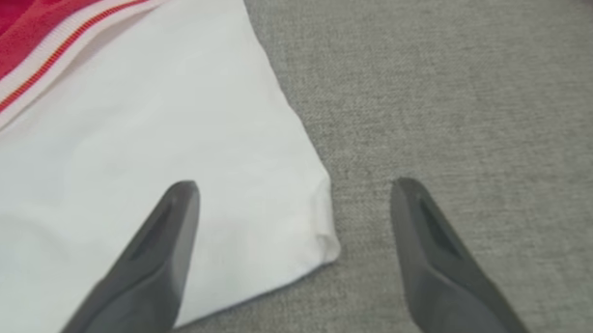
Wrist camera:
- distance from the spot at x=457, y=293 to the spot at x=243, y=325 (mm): 53
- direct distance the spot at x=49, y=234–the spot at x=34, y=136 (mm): 34
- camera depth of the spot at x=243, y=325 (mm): 111
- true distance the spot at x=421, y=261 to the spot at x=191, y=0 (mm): 121
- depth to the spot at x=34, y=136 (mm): 136
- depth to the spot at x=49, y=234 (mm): 119
